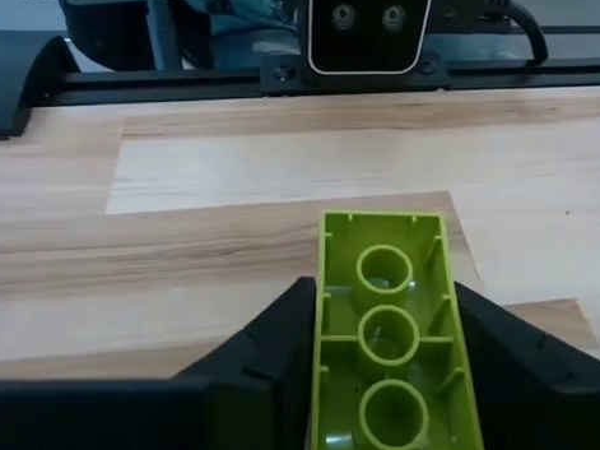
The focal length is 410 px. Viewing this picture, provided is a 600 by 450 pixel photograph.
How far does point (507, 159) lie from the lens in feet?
0.484

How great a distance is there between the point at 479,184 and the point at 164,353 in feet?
0.369

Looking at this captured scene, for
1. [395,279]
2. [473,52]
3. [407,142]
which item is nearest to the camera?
[395,279]

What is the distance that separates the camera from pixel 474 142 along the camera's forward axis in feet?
0.503

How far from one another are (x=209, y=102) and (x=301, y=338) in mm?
120

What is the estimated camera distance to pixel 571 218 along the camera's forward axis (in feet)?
0.430

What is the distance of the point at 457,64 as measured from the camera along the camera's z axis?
0.181 meters

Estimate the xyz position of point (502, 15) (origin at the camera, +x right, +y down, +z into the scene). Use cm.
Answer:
(8.4, -8.7, 16.3)

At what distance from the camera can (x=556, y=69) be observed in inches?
7.16

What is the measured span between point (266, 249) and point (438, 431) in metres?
0.068

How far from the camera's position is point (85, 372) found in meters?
0.105

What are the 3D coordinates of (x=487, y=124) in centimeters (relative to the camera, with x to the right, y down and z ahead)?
(7.5, -4.0, 15.9)

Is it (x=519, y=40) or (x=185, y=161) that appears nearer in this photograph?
(x=185, y=161)

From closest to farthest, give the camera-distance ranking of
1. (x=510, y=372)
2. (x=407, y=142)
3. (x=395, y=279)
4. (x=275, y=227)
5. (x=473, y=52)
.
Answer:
(x=510, y=372), (x=395, y=279), (x=275, y=227), (x=407, y=142), (x=473, y=52)

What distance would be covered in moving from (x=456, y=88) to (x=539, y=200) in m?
0.065

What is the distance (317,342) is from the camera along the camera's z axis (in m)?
0.084

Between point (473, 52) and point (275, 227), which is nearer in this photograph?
point (275, 227)

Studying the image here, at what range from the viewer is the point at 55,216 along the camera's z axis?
0.134 metres

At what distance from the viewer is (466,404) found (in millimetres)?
75

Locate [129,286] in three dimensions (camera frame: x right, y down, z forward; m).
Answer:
(-0.047, 0.017, 0.119)

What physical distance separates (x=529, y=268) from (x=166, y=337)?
0.347ft

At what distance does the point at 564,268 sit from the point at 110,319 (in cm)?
13.2
